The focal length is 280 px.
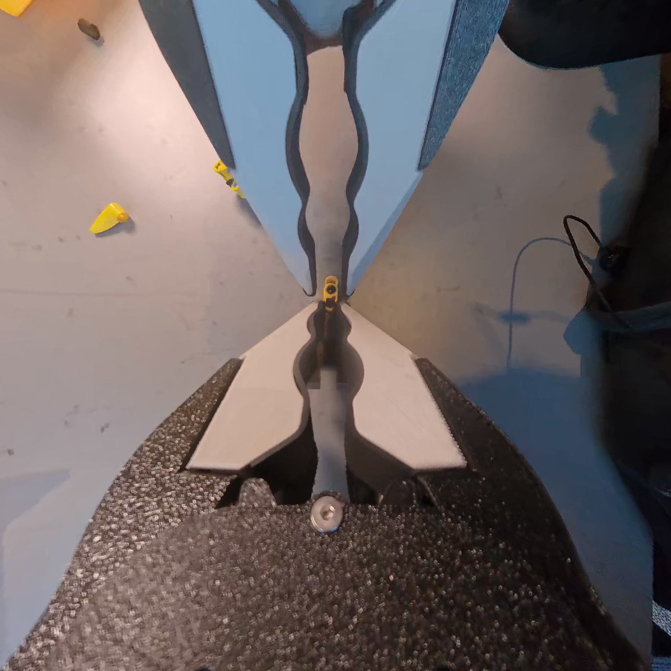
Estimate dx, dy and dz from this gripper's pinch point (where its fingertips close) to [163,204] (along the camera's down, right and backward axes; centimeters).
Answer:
(-6.6, -10.7, -2.1)

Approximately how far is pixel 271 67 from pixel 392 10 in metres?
0.03

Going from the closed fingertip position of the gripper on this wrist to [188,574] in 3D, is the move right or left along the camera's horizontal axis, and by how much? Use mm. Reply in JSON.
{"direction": "left", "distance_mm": 23}

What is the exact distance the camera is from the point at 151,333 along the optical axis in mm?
165

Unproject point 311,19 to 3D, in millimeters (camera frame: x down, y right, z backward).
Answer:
(-101, -8, -90)

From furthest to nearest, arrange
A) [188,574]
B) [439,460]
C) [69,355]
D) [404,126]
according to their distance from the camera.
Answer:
[69,355]
[404,126]
[439,460]
[188,574]

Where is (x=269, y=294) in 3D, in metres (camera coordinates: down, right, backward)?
(-0.025, -0.040, -0.170)

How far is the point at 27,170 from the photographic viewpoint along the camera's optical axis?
17.3 cm

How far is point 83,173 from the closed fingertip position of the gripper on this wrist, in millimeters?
179

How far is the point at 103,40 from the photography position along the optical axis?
184mm

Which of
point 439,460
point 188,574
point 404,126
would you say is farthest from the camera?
point 404,126

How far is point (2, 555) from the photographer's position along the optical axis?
5.87 inches

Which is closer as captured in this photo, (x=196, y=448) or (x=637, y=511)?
(x=196, y=448)

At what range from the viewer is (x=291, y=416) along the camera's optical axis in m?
0.08

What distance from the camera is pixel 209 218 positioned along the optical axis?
17.4cm

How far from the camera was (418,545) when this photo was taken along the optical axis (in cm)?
4.8

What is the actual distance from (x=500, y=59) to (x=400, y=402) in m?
0.25

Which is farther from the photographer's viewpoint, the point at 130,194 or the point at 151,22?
the point at 130,194

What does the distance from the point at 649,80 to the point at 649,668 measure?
36.1 cm

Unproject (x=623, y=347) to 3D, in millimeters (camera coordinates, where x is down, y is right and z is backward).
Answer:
(6, 159, -155)

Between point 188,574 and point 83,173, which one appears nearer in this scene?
point 188,574

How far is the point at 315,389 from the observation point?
16.4 centimetres

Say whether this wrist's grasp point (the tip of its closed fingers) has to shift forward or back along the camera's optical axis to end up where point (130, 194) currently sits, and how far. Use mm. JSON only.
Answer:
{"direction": "forward", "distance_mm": 21}

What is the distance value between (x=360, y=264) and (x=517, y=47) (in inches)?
8.15

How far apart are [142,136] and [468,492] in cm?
24.9

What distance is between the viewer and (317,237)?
17.5 cm

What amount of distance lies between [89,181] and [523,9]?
29.5 cm
